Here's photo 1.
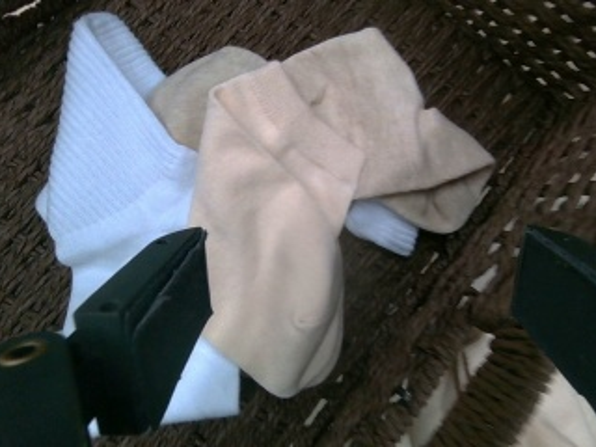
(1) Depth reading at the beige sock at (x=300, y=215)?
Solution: approximately 181 millimeters
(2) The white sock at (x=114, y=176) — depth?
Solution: approximately 185 millimeters
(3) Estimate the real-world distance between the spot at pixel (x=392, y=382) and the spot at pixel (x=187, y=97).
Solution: approximately 151 millimeters
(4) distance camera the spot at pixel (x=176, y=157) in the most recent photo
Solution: approximately 187 millimeters
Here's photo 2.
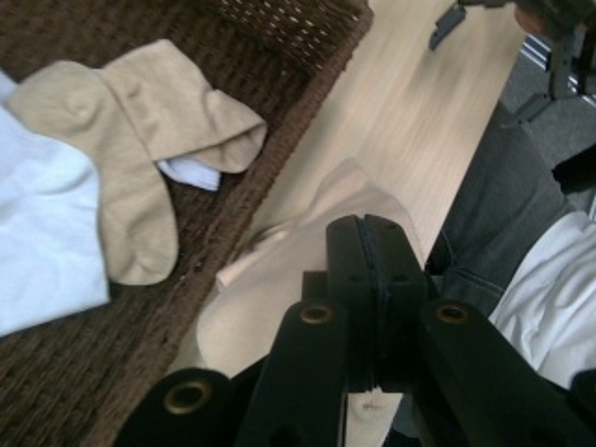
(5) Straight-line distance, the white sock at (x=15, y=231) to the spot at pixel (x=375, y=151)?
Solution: approximately 287 millimeters
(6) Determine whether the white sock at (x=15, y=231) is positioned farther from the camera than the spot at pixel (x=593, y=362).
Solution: no
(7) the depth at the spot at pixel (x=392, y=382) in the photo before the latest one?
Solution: approximately 157 millimeters
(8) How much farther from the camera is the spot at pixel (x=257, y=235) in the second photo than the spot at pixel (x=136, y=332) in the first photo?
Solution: 273 millimeters
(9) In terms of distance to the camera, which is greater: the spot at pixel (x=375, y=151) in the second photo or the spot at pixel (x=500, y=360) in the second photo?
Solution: the spot at pixel (x=375, y=151) in the second photo
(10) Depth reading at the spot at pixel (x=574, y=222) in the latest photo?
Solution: approximately 467 millimeters
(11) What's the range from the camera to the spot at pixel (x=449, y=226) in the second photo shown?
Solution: approximately 470 millimeters
